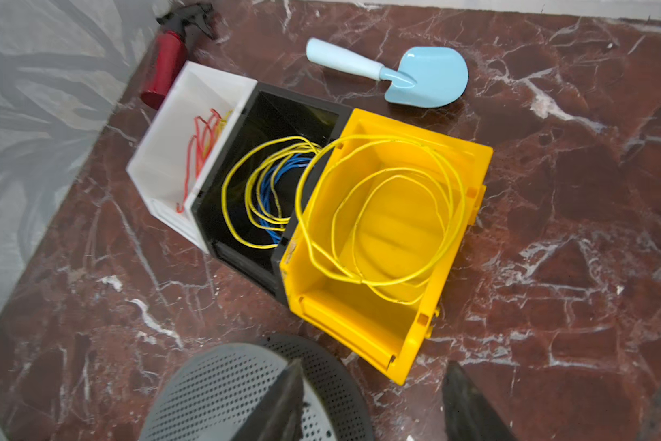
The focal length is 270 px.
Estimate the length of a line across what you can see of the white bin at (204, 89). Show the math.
Real size ≈ 18.4 cm
Opposite edges: (163, 222), (208, 67)
Size in the image = √((208 - 163)² + (222 - 67)²) = 161 px
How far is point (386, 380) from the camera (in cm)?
25.1
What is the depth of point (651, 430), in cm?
19.2
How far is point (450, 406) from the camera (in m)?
0.08
